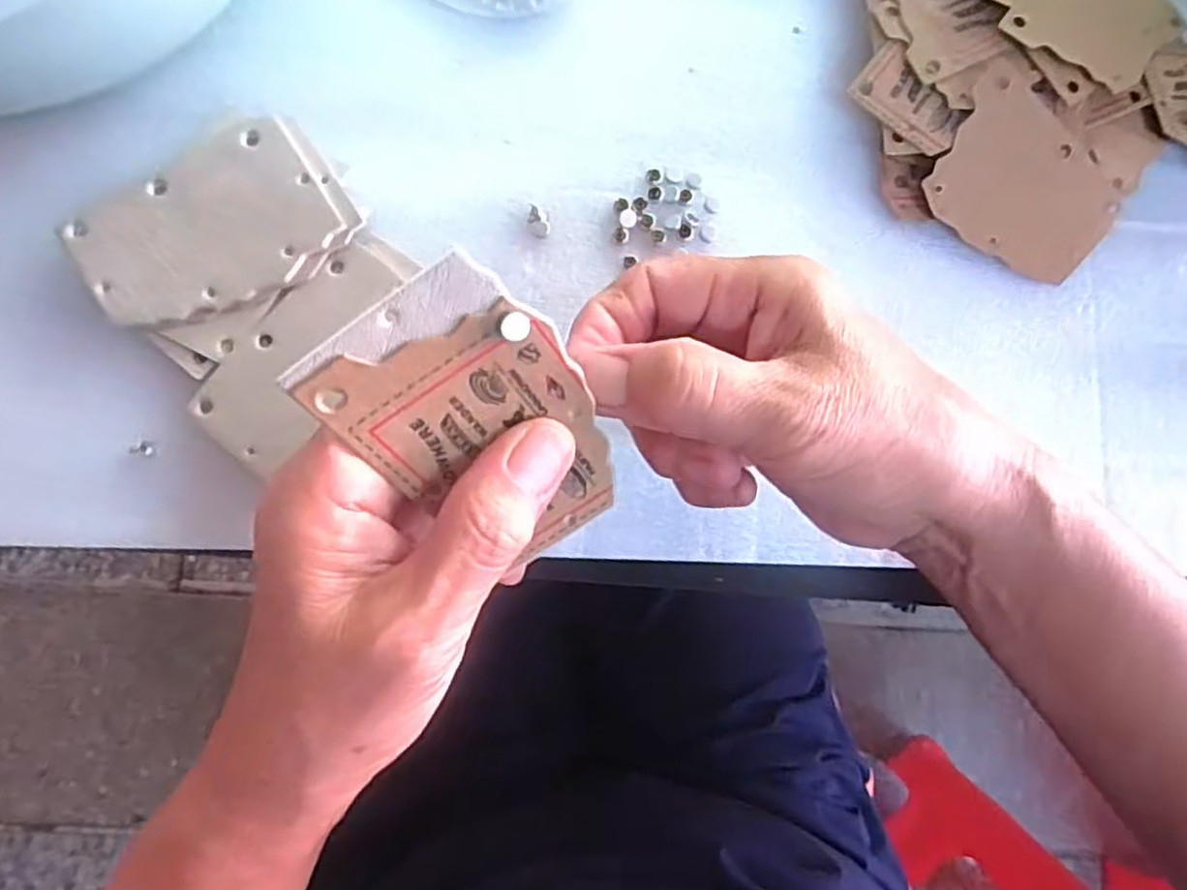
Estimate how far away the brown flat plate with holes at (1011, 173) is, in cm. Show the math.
Endpoints: (960, 125), (1101, 241)
Physical size ~ 7.2 cm
Apparent size = sqrt((1101 - 960)**2 + (241 - 125)**2) = 183 px
Focal length ~ 740 px
Distance = focal length * physical size / apparent size = 740 * 7.2 / 183 = 29.1 cm
